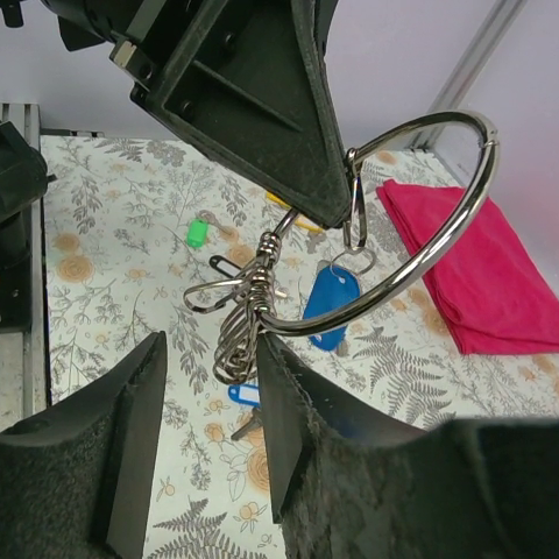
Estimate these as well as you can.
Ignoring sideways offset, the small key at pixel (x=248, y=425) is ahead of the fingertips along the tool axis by 0.09 meters.
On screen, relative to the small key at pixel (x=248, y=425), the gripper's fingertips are higher.
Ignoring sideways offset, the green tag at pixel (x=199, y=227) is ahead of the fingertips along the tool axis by 0.35 meters.
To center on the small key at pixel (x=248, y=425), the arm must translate right.
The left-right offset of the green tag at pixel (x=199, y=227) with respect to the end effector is 0.02 meters left.
